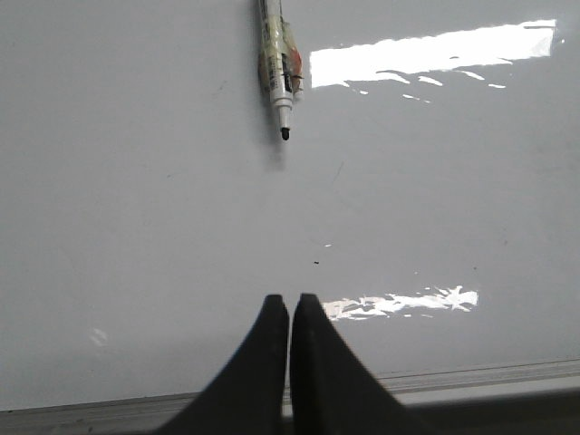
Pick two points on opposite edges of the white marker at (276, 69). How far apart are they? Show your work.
True size: about 2.8 cm
Opposite edges: (259, 70), (300, 69)
Size in the image = sqrt((300 - 259)^2 + (70 - 69)^2) = 41 px
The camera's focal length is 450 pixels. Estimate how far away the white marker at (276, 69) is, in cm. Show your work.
Depth = focal length * true size / size in the image = 450 * 2.8 / 41 = 30.7 cm
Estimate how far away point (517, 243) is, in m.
0.281
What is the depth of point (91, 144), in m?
0.300
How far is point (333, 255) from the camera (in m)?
0.279
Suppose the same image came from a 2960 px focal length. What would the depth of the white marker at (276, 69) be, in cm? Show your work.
Depth = focal length * true size / size in the image = 2960 * 2.8 / 41 = 202.1 cm
